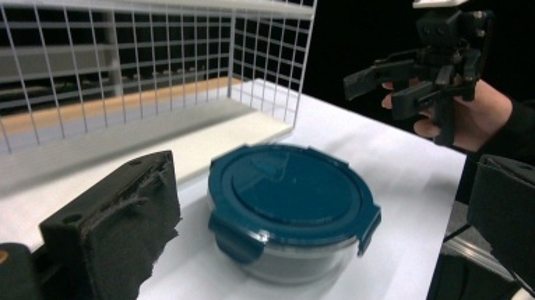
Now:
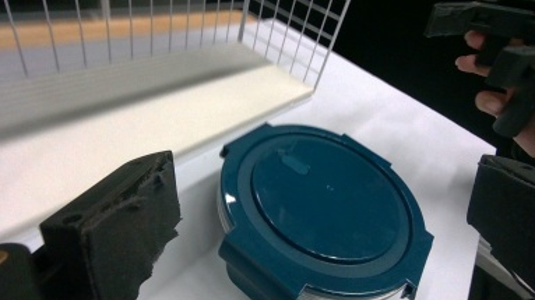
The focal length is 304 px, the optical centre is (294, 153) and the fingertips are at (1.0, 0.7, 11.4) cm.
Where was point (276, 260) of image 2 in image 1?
[248, 226]
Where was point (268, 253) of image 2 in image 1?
[243, 222]
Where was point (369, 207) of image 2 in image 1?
[326, 191]
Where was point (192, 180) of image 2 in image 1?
[192, 199]
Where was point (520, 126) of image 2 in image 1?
[451, 134]
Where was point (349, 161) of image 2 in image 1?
[311, 163]
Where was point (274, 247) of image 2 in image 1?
[247, 218]
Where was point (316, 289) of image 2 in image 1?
[280, 242]
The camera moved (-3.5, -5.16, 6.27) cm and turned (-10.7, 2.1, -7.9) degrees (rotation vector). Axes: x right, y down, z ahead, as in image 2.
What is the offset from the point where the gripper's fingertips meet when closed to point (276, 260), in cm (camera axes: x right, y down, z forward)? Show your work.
In image 1: (248, 226)
Lens distortion: small
Corrected for the turn = (248, 226) rotated by (10.7, -2.1, 7.9) degrees = (232, 161)
Shift in y = 161 - 260 = -99 px
Pixels from centre = 161 - 153 = 8 px
Depth = (focal length * move down - pixels from centre * move ahead) / shift = (304 * (-5.16) - 8 * 6.27) / (-99) = (-1568.64 - 50.16) / (-99) = -1618.8 / (-99) = 16.4 cm
Right of the camera = (x - centre x) * depth / focal length = (276 - 294) * 16.4 / 304 = -1.0 cm
Down from the camera = (y - centre y) * depth / focal length = (260 - 153) * 16.4 / 304 = 5.8 cm
From the fingertips = (right, down, depth) - fingertips = (-1.0, 5.8, 16.4) - (1.0, 0.7, 11.4) = (-2.0, 5.1, 5.0) cm
Between the fingers? no
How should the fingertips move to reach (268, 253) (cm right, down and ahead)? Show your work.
In image 1: (243, 222)
Lens distortion: small
Corrected for the turn = (243, 222) rotated by (10.7, -2.1, 7.9) degrees = (228, 156)
Shift in y = 156 - 253 = -97 px
Pixels from centre = 156 - 153 = 3 px
Depth = (focal length * move down - pixels from centre * move ahead) / shift = (304 * (-5.16) - 3 * 6.27) / (-97) = (-1568.64 - 18.81) / (-97) = -1587.45 / (-97) = 16.4 cm
Right of the camera = (x - centre x) * depth / focal length = (268 - 294) * 16.4 / 304 = -1.4 cm
Down from the camera = (y - centre y) * depth / focal length = (253 - 153) * 16.4 / 304 = 5.4 cm
From the fingertips = (right, down, depth) - fingertips = (-1.4, 5.4, 16.4) - (1.0, 0.7, 11.4) = (-2.4, 4.7, 5.0) cm
Between the fingers? no
